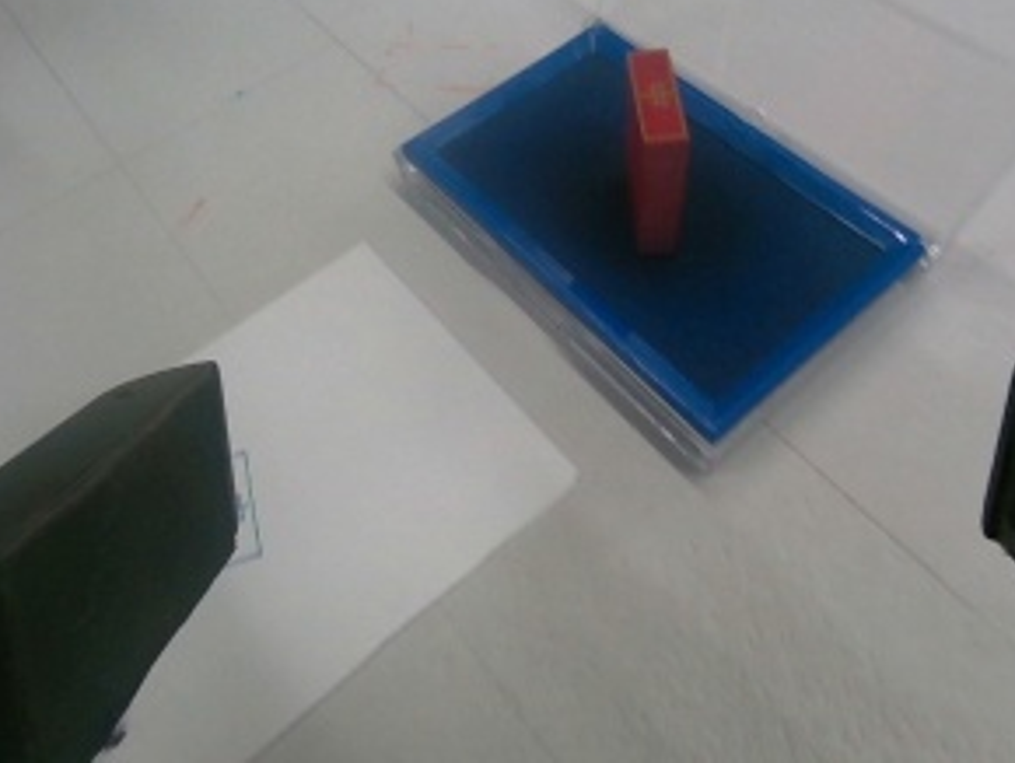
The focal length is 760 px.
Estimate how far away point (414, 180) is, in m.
0.243
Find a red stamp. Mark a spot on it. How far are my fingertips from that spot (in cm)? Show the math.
Where the fingertips would meet: pixel (597, 386), depth: about 11.2 cm
Red stamp: pixel (659, 127), depth: about 17.7 cm
Ahead = object depth - fingertip depth = 17.7 - 11.2 = 6.5 cm
Right of the fingertips: about 2.0 cm
Down from the fingertips: about -5.6 cm
Total distance = sqrt(ahead^2 + right^2 + down^2) = sqrt(6.5^2 + 2.0^2 + (-5.6)^2) = 8.8 cm
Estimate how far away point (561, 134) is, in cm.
23.4
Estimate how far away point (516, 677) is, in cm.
17.1
